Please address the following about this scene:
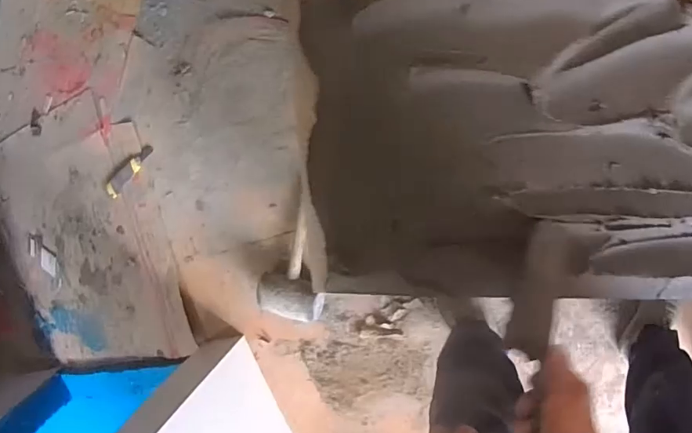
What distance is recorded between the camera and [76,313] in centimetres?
119.5

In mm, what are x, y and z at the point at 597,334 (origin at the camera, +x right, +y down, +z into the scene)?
(494, 227, 839)

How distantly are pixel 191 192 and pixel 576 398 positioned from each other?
85.8 cm

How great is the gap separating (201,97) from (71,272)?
630 mm

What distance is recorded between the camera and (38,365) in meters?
1.298

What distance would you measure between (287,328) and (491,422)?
1.762ft

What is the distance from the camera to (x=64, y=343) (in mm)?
1239

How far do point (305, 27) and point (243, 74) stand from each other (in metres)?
0.427

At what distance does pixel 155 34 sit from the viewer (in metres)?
0.932

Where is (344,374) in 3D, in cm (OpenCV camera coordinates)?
(-0.5, 34.3, 102.0)

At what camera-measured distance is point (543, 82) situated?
0.472 metres

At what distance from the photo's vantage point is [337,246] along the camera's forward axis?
58.2cm

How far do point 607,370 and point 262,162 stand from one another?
829 mm

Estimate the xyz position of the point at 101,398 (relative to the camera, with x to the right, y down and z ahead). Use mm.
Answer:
(-751, 528, 1252)

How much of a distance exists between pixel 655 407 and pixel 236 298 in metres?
0.847

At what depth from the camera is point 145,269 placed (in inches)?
42.64

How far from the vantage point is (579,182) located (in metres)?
0.483

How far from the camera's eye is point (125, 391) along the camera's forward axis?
122.1 cm
